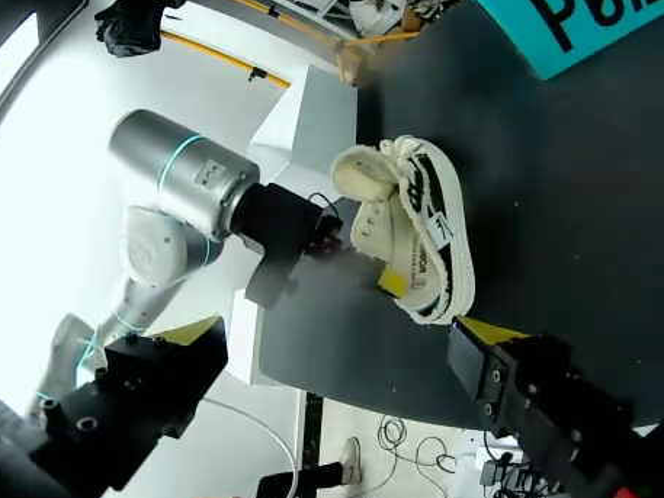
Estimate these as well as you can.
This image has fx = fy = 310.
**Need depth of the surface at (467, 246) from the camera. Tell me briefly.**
The surface at (467, 246) has a depth from the camera of 300mm.

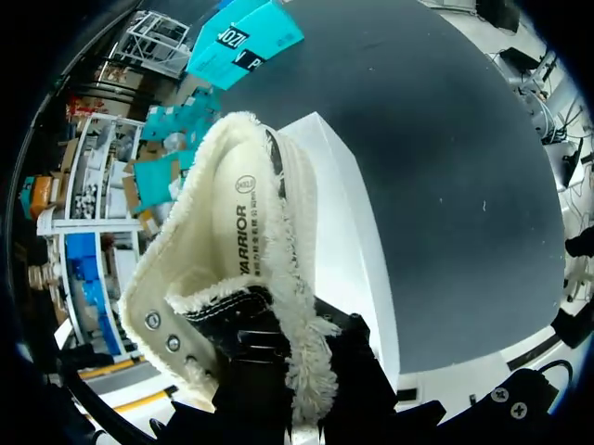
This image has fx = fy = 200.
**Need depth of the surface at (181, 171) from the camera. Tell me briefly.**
The surface at (181, 171) has a depth from the camera of 1069mm.

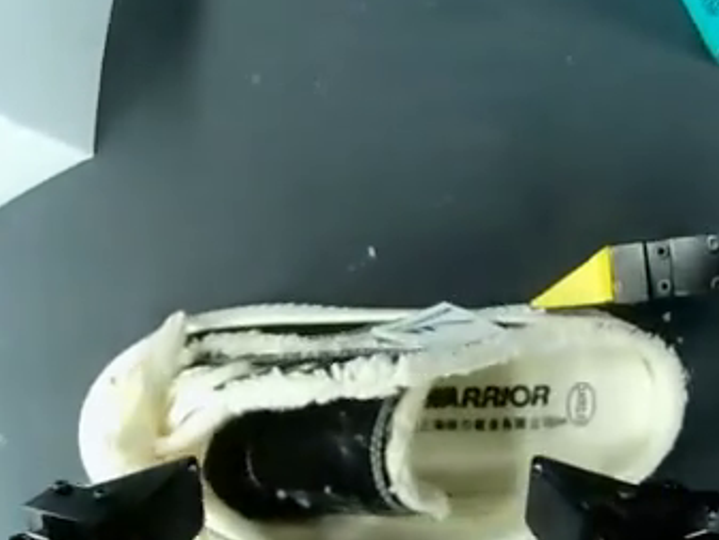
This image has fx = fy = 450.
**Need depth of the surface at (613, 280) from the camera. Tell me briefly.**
The surface at (613, 280) has a depth from the camera of 140mm.

